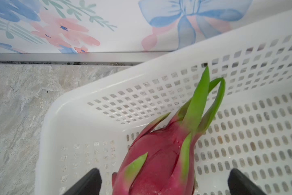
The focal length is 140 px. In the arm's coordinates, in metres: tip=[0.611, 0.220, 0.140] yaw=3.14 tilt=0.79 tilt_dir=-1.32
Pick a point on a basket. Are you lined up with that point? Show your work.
Basket: pixel (274, 145)
Going straight down, the gripper lands at: (175, 167)
Error right in the image ≈ 0.117 m
Error up in the image ≈ 0.018 m
Image right, in the arm's axes = (cos(yaw), sin(yaw)) = (cos(3.14), sin(3.14)) = (-1.000, 0.002)
Image up, in the arm's axes = (-sin(yaw), cos(yaw)) = (-0.002, -1.000)
Move = error right × image right + error up × image up = 0.117 × (-1.000, 0.002) + 0.018 × (-0.002, -1.000) = (-0.117, -0.018) m
Target = tip + move = (0.611, 0.220) + (-0.117, -0.018) = (0.494, 0.202) m
Distance to move = √((-0.117)² + (-0.018)²) = 0.118 m
Lined up (within 0.02 m)? 0.118 ≥ 0.02, so no
